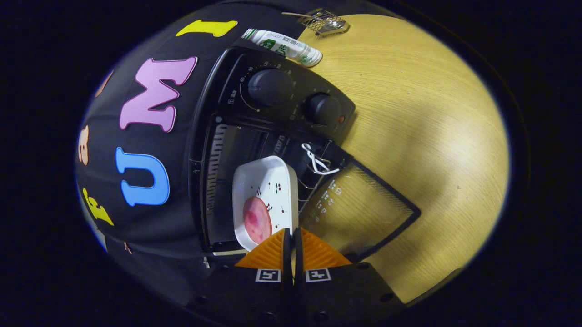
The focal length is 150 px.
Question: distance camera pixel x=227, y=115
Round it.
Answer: Somewhere near 0.10 m.

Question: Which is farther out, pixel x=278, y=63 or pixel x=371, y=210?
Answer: Farther: pixel x=371, y=210

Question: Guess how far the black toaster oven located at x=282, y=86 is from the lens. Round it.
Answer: 0.10 m or so.

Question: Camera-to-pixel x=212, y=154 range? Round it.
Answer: The depth is 0.11 m.

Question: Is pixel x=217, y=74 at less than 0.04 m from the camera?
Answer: no

